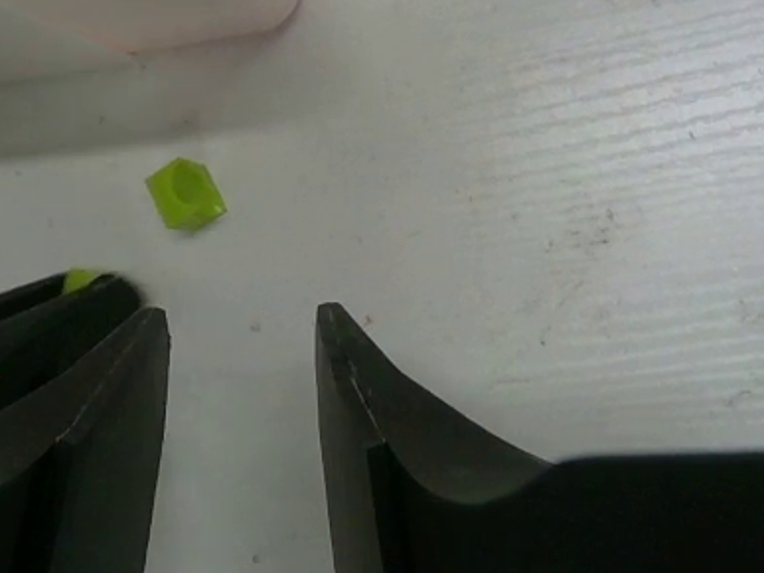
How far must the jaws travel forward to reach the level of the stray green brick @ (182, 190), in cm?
6.8 centimetres.
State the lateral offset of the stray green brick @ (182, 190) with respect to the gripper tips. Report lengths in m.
Left: 0.019 metres.
